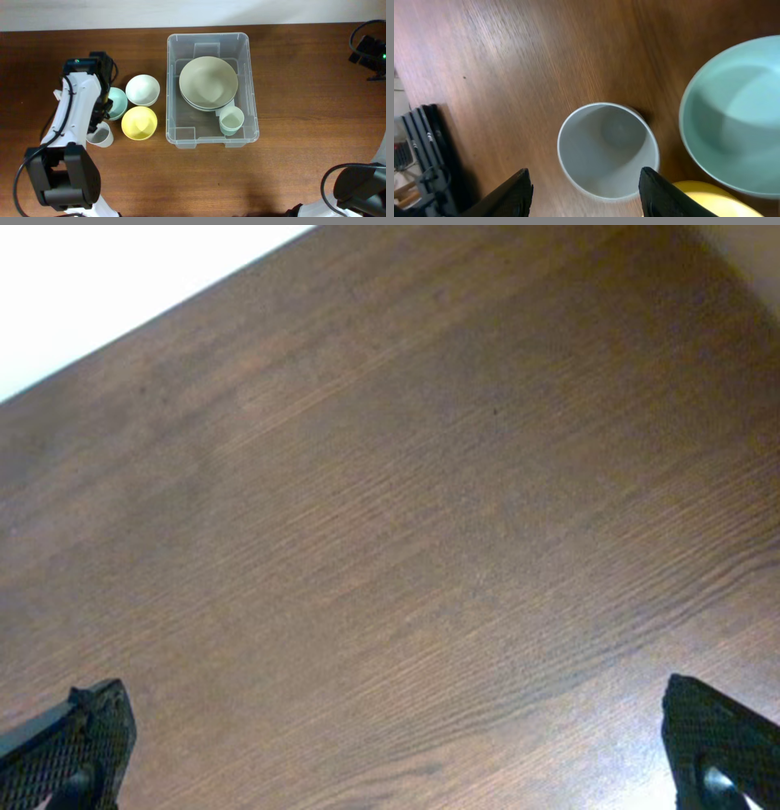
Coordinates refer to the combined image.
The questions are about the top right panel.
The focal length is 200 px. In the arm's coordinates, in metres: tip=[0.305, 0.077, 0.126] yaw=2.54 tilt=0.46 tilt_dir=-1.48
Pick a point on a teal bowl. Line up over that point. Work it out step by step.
Teal bowl: at (732, 115)
Going straight down, the gripper lands at: (622, 126)
Offset right in the image ≈ 0.107 m
Offset up in the image ≈ 0.020 m
Image right, in the arm's axes = (cos(yaw), sin(yaw)) = (cos(2.54), sin(2.54)) = (-0.824, 0.566)
Image up, in the arm's axes = (-sin(yaw), cos(yaw)) = (-0.566, -0.824)
Move = offset right · image right + offset up · image up = 0.107 · (-0.824, 0.566) + 0.020 · (-0.566, -0.824) = (-0.099, 0.044) m
Goal = tip + move = (0.305, 0.077) + (-0.099, 0.044) = (0.206, 0.121) m
Distance to move = √((-0.099)² + 0.044²) = 0.108 m
Lined up before the move (within 0.02 m)? 0.108 ≥ 0.02, so no
